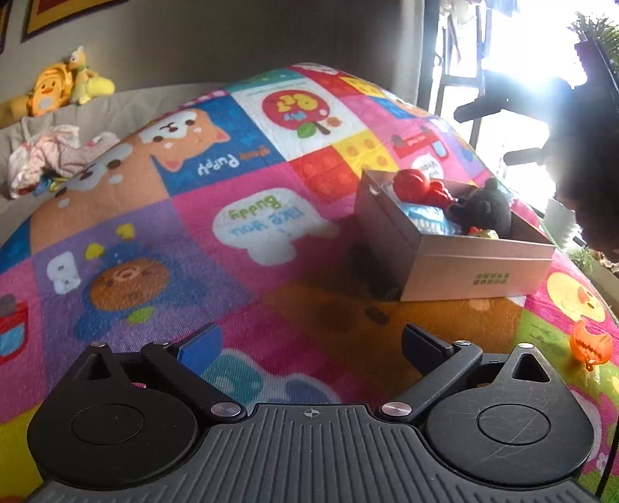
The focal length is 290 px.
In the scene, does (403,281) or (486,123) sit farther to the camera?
(486,123)

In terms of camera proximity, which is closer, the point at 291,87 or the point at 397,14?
the point at 291,87

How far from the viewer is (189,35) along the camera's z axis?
922 millimetres

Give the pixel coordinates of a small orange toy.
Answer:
[590,346]

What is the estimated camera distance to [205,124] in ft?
1.35

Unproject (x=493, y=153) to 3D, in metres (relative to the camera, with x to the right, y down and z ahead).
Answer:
(1.818, -1.018, 2.336)

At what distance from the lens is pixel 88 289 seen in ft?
0.72

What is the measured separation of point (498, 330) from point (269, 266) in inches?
9.11

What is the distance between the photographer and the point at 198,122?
16.14 inches

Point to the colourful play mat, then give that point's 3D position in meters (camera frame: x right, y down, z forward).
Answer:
[240,232], at (-0.083, -0.027, 0.333)

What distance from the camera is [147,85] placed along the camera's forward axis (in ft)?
3.15

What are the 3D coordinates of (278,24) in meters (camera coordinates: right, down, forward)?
(-0.145, -1.041, 0.999)

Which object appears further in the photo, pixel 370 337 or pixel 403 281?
pixel 403 281

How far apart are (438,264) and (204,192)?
0.952ft

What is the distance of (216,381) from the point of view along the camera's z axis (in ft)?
0.54

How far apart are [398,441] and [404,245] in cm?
20.8

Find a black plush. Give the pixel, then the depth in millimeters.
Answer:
(486, 209), 282 millimeters

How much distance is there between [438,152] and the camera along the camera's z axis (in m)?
0.56

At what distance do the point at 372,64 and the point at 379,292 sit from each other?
870 mm

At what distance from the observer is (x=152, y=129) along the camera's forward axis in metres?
0.38

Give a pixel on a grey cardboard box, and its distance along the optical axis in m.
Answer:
[480,267], 0.237 m
